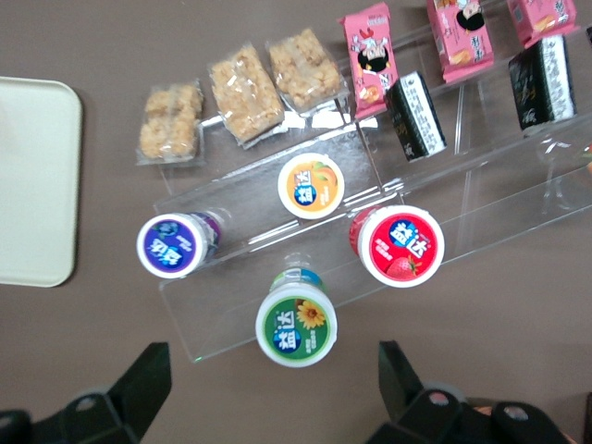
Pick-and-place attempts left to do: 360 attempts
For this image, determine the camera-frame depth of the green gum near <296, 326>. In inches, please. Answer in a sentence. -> The camera is 9.3 inches from the green gum near <296, 326>.
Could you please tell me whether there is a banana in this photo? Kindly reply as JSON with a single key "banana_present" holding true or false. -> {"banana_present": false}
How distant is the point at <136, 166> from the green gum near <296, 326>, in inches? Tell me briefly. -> Roughly 13.5 inches in a straight line.
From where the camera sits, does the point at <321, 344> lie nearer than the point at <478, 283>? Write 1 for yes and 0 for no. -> 1
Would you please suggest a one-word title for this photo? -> Snacks
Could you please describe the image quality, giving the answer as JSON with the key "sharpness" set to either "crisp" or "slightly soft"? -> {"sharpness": "slightly soft"}
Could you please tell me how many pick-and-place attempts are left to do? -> 360 attempts
